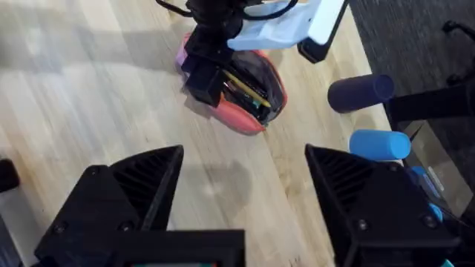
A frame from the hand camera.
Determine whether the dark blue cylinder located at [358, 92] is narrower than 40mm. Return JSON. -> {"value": false}
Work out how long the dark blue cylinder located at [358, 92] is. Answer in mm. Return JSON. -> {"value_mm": 133}
